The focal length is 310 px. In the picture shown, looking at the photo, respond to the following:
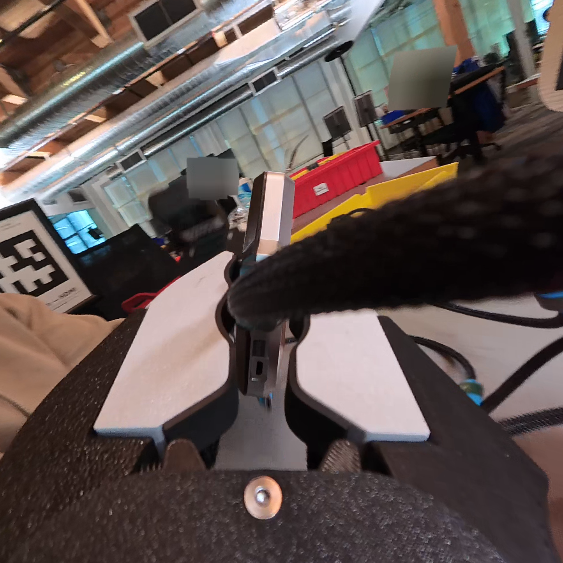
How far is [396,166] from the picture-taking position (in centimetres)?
103.9

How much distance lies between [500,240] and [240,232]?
26.9 centimetres

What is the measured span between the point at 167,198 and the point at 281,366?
0.281 metres

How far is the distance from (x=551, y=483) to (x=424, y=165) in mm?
843

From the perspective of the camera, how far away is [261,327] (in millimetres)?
116

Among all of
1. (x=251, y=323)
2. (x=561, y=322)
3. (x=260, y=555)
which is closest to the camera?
(x=260, y=555)

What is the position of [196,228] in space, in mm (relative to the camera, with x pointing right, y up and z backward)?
(-78, 48, -276)

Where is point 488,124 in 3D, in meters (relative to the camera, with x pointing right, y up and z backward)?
(2.032, 1.564, -3.229)

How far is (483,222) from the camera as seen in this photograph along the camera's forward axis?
4.3cm

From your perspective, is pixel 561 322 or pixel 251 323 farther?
pixel 561 322

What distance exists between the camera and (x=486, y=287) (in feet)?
0.144

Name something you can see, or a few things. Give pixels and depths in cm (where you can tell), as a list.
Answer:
- HDMI switch (269,223): 12.5 cm
- thick braided cable (437,247)

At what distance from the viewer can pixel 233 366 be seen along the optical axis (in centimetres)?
7.6

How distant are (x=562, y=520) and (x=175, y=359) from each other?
9.02 inches

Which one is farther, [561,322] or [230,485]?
[561,322]

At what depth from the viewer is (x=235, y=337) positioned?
0.129 meters

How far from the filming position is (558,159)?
0.134 ft

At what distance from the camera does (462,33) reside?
12.241 feet
